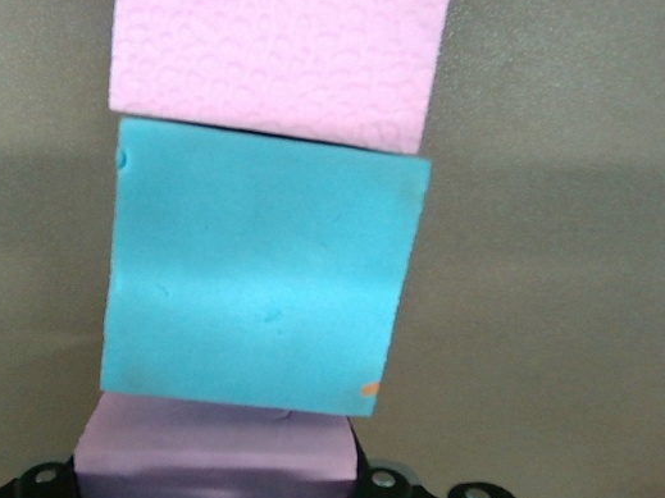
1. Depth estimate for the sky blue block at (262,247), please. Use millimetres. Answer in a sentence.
The sky blue block at (262,247) is at a depth of 100 millimetres.
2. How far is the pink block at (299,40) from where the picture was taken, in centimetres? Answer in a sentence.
The camera is separated from the pink block at (299,40) by 8.8 centimetres.
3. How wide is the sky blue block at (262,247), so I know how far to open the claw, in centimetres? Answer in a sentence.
To fit around the sky blue block at (262,247), the fingers should spread 5.9 centimetres.
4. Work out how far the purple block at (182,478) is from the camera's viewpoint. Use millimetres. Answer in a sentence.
The distance between the lens and the purple block at (182,478) is 106 millimetres.
